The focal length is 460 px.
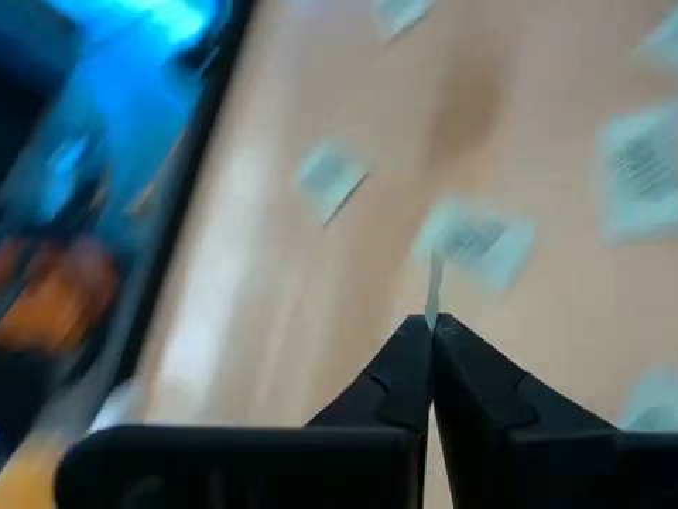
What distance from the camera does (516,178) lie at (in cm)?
23.2

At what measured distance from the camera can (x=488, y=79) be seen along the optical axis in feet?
0.871

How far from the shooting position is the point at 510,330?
0.207 m

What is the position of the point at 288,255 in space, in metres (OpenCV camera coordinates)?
(-0.034, 0.001, 0.323)

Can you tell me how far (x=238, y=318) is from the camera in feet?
1.094

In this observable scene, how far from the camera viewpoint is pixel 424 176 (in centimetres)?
27.1

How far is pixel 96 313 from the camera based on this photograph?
2229 mm

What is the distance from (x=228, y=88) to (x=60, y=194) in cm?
231.6

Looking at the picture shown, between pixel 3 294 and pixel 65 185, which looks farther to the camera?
pixel 65 185

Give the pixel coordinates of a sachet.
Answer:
(432, 289)

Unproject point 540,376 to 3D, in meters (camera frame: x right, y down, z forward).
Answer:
(0.088, 0.053, 0.192)

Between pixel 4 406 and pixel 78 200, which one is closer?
pixel 4 406

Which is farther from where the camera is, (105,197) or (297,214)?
(105,197)

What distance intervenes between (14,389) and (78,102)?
149.2cm

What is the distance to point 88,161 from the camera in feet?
8.223

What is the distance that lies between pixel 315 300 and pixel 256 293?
5.9 centimetres

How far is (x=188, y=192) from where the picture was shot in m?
0.435

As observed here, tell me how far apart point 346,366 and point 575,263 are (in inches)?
5.24
